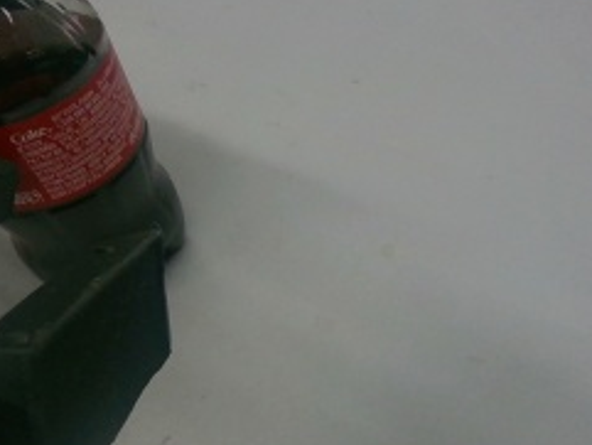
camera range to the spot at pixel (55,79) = 158 mm
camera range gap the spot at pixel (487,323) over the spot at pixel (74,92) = 39 mm
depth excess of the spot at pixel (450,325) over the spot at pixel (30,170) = 36 mm
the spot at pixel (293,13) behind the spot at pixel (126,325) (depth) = 262 mm
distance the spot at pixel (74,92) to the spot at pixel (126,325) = 104 mm
